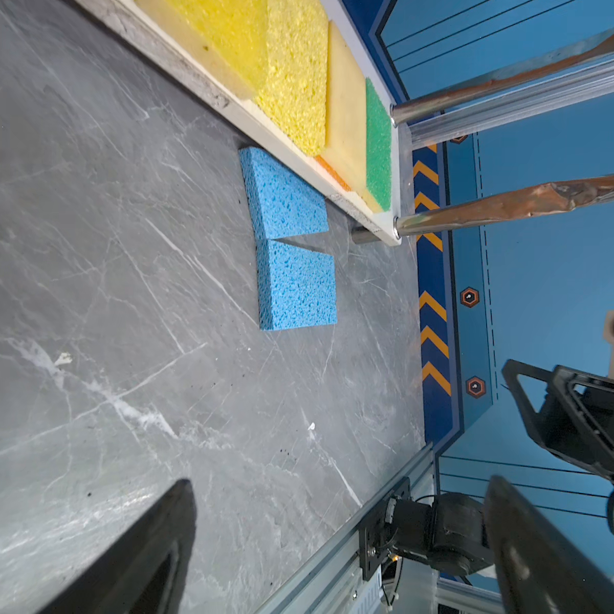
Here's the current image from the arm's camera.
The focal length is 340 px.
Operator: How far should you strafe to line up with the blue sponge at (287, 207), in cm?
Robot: left 4.9 cm
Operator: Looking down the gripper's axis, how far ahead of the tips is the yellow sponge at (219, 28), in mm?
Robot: 154 mm
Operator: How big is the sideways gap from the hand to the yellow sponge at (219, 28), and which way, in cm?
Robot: left 5.9 cm
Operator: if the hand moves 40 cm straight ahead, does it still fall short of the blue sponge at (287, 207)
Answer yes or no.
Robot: no
